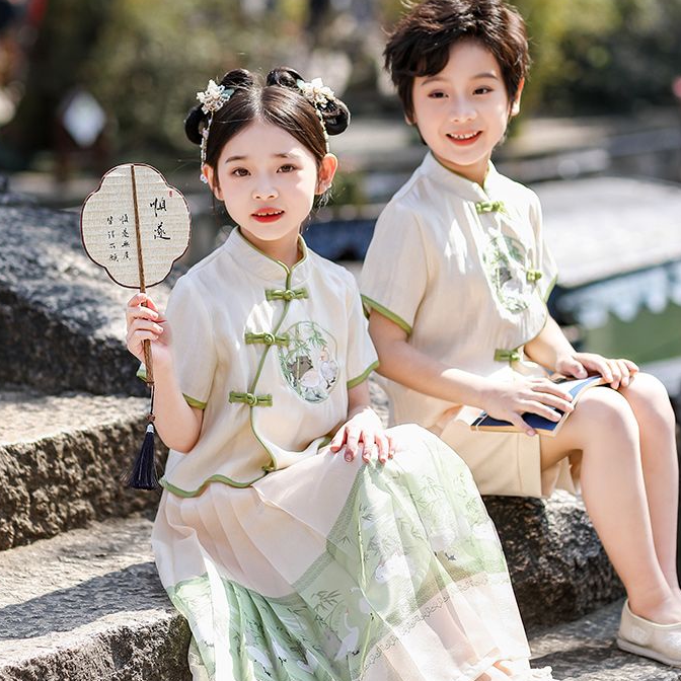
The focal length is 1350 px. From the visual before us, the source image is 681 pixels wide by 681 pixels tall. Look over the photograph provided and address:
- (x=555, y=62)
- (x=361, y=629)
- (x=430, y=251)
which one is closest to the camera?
(x=361, y=629)

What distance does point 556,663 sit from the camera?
2770 mm

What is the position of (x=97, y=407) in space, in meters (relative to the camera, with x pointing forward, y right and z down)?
(3.15, -0.57, 0.16)

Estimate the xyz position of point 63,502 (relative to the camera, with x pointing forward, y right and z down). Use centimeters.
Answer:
(292, -60, 35)

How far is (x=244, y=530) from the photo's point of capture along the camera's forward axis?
255 centimetres

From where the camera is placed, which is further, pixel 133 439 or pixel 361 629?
pixel 133 439

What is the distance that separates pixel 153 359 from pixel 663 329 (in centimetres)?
505

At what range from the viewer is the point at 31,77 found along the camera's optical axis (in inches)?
493

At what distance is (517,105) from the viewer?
3.02 meters

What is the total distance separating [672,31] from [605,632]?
1602 cm

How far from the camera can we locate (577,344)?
5333mm

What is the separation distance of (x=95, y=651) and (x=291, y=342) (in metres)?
0.69

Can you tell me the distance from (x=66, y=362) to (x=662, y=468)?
1475mm

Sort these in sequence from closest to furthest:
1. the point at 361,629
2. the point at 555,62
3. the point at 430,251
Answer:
1. the point at 361,629
2. the point at 430,251
3. the point at 555,62

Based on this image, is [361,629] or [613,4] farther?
[613,4]

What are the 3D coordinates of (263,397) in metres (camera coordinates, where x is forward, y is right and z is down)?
(2.57, -0.15, 0.11)

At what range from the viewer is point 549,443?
9.15 feet

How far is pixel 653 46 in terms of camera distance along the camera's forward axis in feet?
58.5

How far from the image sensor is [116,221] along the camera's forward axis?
2435 mm

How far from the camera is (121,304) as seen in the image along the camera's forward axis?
3.48 meters

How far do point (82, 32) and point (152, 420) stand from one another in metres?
10.3

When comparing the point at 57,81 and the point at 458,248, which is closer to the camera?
the point at 458,248

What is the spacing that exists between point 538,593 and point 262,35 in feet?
38.5
